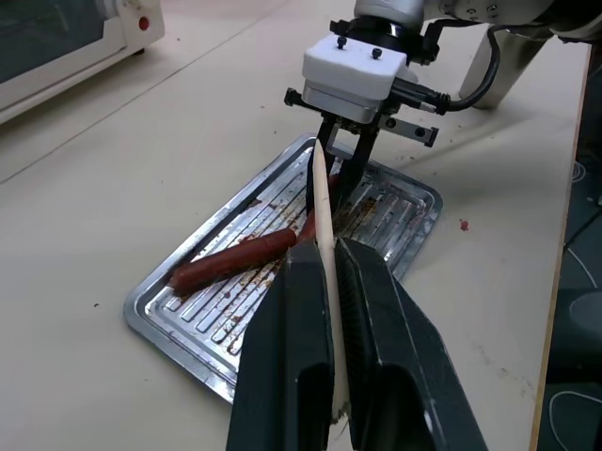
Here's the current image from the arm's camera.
Q: Determine the physical width of the sausage at pixel (237, 258). [centimetres]
A: 1.7 cm.
Q: Say which is nearer to the lens: the sausage at pixel (237, 258) or the tray.
A: the sausage
B: the tray
A: A
Q: How long is the sausage at pixel (237, 258) in reality?
A: 3.3 cm
B: 5.3 cm
C: 8.7 cm
A: C
Q: how far away is the sausage at pixel (237, 258) from the tray at pixel (391, 211)
A: 12.2 cm
B: 5.6 cm
A: A
